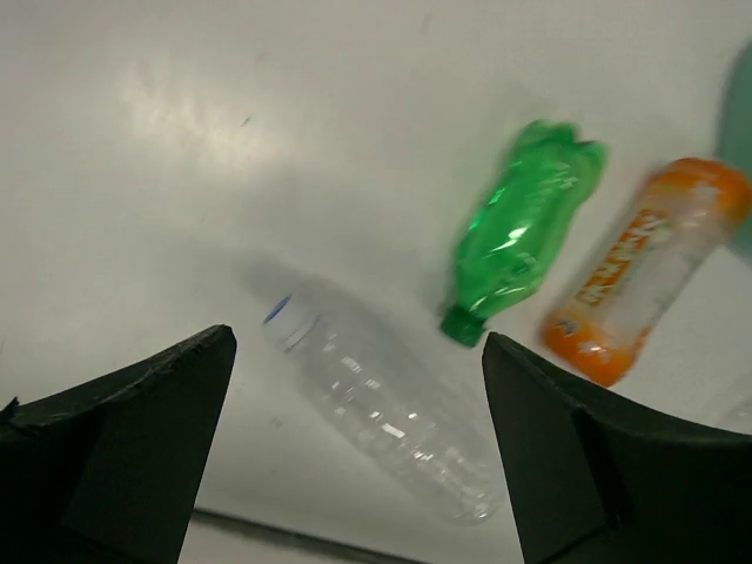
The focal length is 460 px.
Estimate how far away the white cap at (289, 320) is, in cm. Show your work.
Real span ≈ 3.3 cm
Endpoints: (272, 338), (306, 304)
Apparent span = √((306 − 272)² + (338 − 304)²) = 48 px
Depth = focal length × real span ÷ apparent span = 460 × 3.3 ÷ 48 = 31.6 cm
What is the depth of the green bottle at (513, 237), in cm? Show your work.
Real span ≈ 15.8 cm
Endpoints: (456, 340), (575, 128)
Apparent span = √((575 − 456)² + (340 − 128)²) = 243 px
Depth = focal length × real span ÷ apparent span = 460 × 15.8 ÷ 243 = 29.9 cm
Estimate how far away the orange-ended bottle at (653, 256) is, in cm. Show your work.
Real span ≈ 16.8 cm
Endpoints: (571, 363), (723, 165)
Apparent span = √((723 − 571)² + (363 − 165)²) = 250 px
Depth = focal length × real span ÷ apparent span = 460 × 16.8 ÷ 250 = 30.9 cm
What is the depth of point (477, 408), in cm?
37.5
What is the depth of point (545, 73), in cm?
32.8
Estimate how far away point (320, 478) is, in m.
0.359
